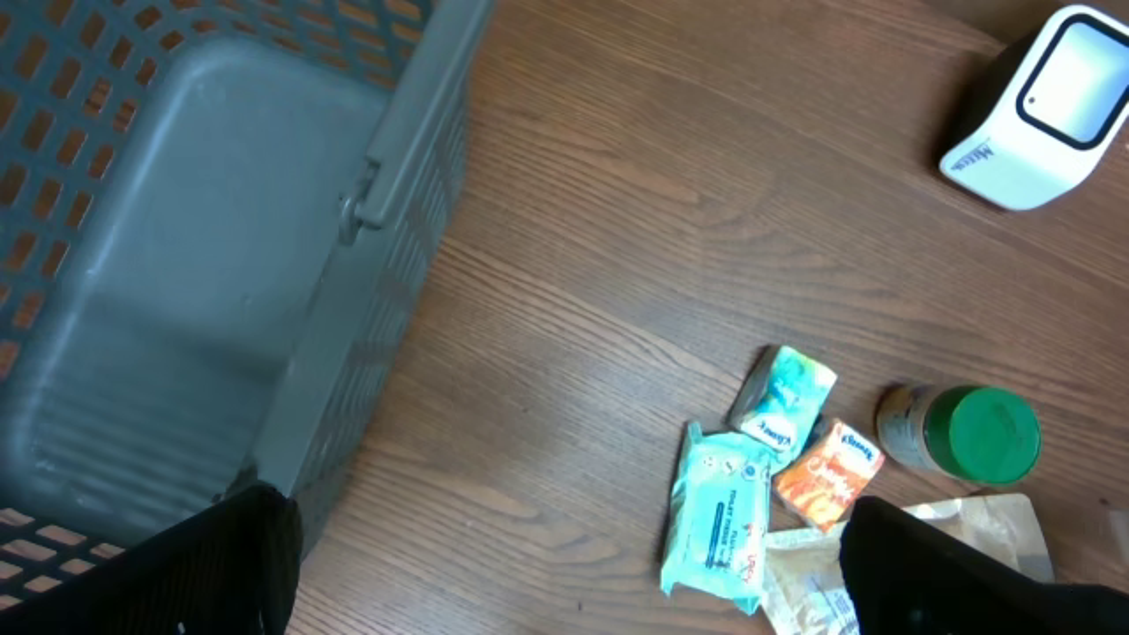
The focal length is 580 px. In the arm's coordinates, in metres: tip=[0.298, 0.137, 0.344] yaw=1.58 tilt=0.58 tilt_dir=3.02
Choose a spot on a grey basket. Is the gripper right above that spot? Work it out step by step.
Grey basket: at (194, 265)
Going straight down, the gripper lands at: (525, 417)
Error right in the image: about -0.243 m
Error up in the image: about 0.108 m
Image right, in the arm's axes = (cos(yaw), sin(yaw)) = (cos(1.58), sin(1.58)) = (-0.009, 1.000)
Image up, in the arm's axes = (-sin(yaw), cos(yaw)) = (-1.000, -0.009)
Move = error right * image right + error up * image up = -0.243 * (-0.009, 1.000) + 0.108 * (-1.000, -0.009) = (-0.106, -0.244) m
Goal = tip + move = (0.298, 0.137) + (-0.106, -0.244) = (0.192, -0.107) m
Length of the move = sqrt((-0.106)^2 + (-0.244)^2) = 0.266 m
Lined up (within 0.02 m)? 0.266 >= 0.02, so no
